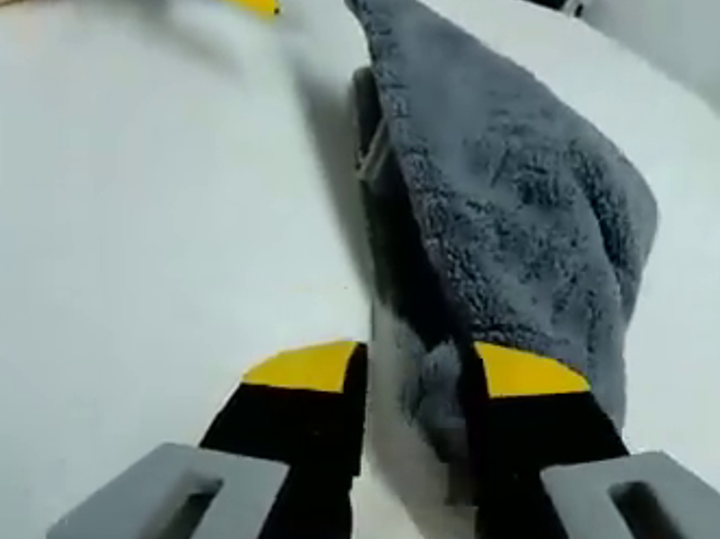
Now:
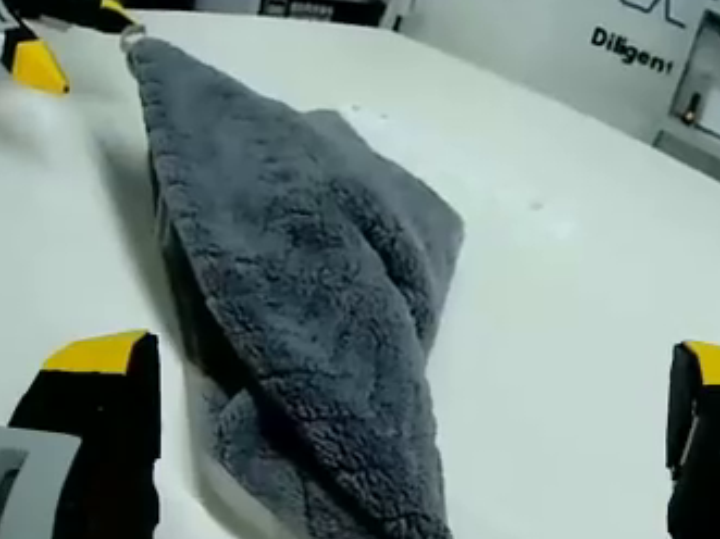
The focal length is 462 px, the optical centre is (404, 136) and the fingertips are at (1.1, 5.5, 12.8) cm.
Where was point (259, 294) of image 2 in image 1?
[486, 244]
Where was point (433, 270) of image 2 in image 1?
[639, 257]
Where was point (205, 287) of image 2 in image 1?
[428, 228]
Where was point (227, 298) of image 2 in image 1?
[453, 242]
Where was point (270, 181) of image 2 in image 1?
[503, 133]
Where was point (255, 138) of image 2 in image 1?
[487, 88]
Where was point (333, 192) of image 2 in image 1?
[570, 154]
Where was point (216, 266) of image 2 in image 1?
[445, 206]
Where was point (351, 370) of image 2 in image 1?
[568, 337]
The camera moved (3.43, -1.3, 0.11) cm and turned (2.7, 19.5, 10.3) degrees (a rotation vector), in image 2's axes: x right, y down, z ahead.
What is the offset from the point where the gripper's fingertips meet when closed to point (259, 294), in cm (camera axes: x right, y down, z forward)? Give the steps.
In image 1: (486, 244)
Lens distortion: too large to triangulate
Estimated depth ≈ 15.1 cm
Right of the camera ≈ -5.1 cm
Down from the camera ≈ 5.6 cm
Offset = (right, down, depth) − fingertips = (-5.1, 5.6, 15.1) − (1.1, 5.5, 12.8) = (-6.2, 0.1, 2.3) cm
If I closed now, would that point be between the fingertips? no
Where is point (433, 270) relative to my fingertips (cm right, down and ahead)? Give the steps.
In image 1: (639, 257)
Lens distortion: too large to triangulate
Estimated depth ≈ 20.3 cm
Right of the camera ≈ 1.3 cm
Down from the camera ≈ 6.1 cm
Offset = (right, down, depth) − fingertips = (1.3, 6.1, 20.3) − (1.1, 5.5, 12.8) = (0.2, 0.6, 7.5) cm
If I closed now, would that point be between the fingertips? no
